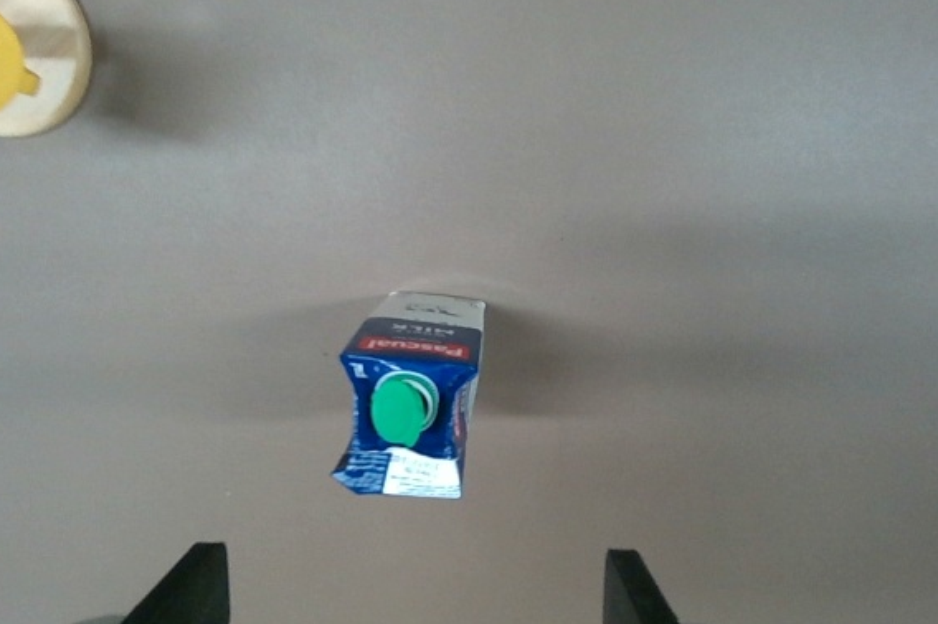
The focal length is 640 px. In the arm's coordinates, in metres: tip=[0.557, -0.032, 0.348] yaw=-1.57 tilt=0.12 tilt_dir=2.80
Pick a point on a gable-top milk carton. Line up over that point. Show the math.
Gable-top milk carton: at (407, 400)
Going straight down, the gripper lands at: (449, 404)
Gap right in the image ~ -0.020 m
Gap up in the image ~ 0.005 m
Image right, in the arm's axes = (cos(yaw), sin(yaw)) = (cos(-1.57), sin(-1.57)) = (0.001, -1.000)
Image up, in the arm's axes = (-sin(yaw), cos(yaw)) = (1.000, 0.001)
Move = gap right * image right + gap up * image up = -0.020 * (0.001, -1.000) + 0.005 * (1.000, 0.001) = (0.005, 0.020) m
New position = tip + move = (0.557, -0.032) + (0.005, 0.020) = (0.562, -0.012) m
Length of the move = sqrt(0.005**2 + 0.020**2) = 0.021 m
Lined up before moving (within 0.02 m)? 0.021 >= 0.02, so no
